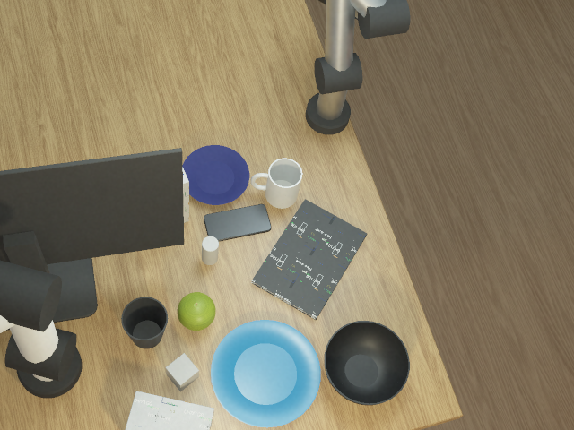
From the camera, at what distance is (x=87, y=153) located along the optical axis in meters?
1.974

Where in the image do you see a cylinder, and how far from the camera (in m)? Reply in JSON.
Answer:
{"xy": [210, 250], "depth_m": 1.813}

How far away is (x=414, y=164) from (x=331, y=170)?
1072mm

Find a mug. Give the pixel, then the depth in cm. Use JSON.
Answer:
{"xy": [282, 176], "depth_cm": 197.6}

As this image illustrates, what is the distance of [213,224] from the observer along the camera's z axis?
6.289ft

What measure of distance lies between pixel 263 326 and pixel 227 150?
433 millimetres

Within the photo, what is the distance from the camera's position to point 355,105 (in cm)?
311.7

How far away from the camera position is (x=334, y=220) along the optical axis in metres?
1.946

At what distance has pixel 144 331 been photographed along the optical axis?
179.7 cm

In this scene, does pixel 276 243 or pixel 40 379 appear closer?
pixel 40 379

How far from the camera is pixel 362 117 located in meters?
3.096

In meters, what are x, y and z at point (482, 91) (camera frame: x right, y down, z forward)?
(0.729, -0.459, 3.200)

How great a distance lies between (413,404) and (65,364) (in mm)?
709

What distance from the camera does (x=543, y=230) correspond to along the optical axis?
296.2cm

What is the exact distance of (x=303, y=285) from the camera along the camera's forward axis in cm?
186.9

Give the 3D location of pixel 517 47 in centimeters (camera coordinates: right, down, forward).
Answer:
(88.9, -64.4, 330.9)

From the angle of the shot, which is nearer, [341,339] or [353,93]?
[341,339]

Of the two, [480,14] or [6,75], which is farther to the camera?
[480,14]

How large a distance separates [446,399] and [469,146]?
4.819ft
